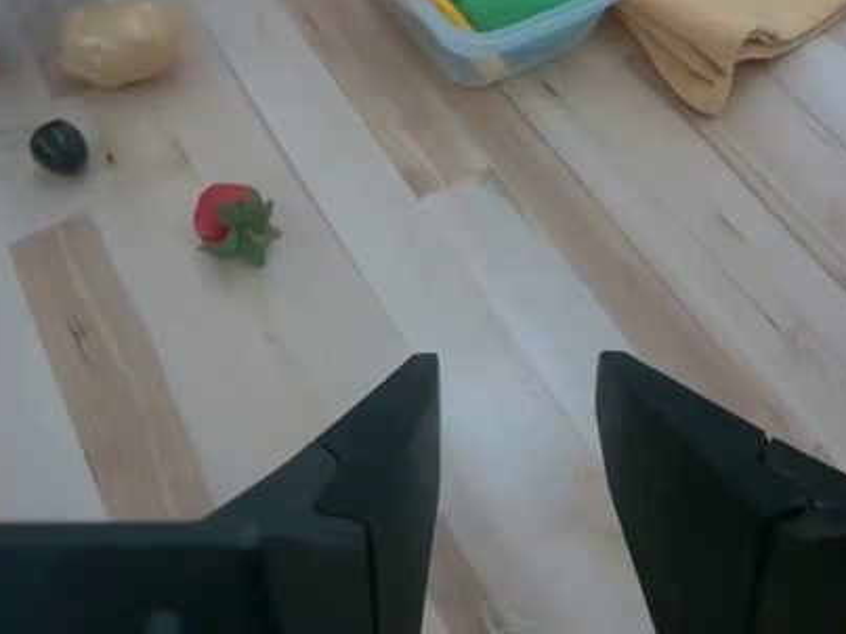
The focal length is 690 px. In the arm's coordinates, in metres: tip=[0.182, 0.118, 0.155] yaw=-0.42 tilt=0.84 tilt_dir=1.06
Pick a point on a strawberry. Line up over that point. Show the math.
Strawberry: at (231, 215)
Where the gripper would land: (436, 516)
Error right in the image ≈ -0.093 m
Error up in the image ≈ 0.120 m
Image right, in the arm's axes = (cos(yaw), sin(yaw)) = (cos(-0.42), sin(-0.42)) = (0.913, -0.408)
Image up, in the arm's axes = (-sin(yaw), cos(yaw)) = (0.408, 0.913)
Move = error right · image right + error up · image up = -0.093 · (0.913, -0.408) + 0.120 · (0.408, 0.913) = (-0.036, 0.148) m
Goal = tip + move = (0.182, 0.118) + (-0.036, 0.148) = (0.146, 0.266) m
Length of the move = √((-0.036)² + 0.148²) = 0.152 m
Lined up before the move (within 0.02 m)? 0.152 ≥ 0.02, so no
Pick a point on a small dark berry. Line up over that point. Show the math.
Small dark berry: at (59, 148)
Where the gripper would land: (436, 516)
Error right in the image ≈ -0.181 m
Error up in the image ≈ 0.159 m
Image right, in the arm's axes = (cos(yaw), sin(yaw)) = (cos(-0.42), sin(-0.42)) = (0.913, -0.408)
Image up, in the arm's axes = (-sin(yaw), cos(yaw)) = (0.408, 0.913)
Move = error right · image right + error up · image up = -0.181 · (0.913, -0.408) + 0.159 · (0.408, 0.913) = (-0.100, 0.219) m
Goal = tip + move = (0.182, 0.118) + (-0.100, 0.219) = (0.082, 0.337) m
Length of the move = √((-0.100)² + 0.219²) = 0.241 m
Lined up before the move (within 0.02 m)? 0.241 ≥ 0.02, so no
